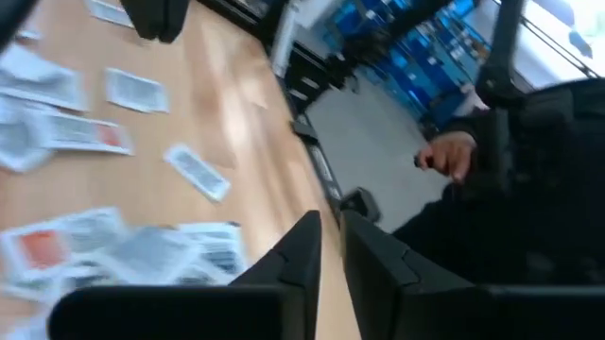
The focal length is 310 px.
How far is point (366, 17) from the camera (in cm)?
403.6
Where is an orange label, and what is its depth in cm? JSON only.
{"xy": [43, 249], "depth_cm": 17.1}
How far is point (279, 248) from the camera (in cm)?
7.4
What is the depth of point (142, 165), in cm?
25.0
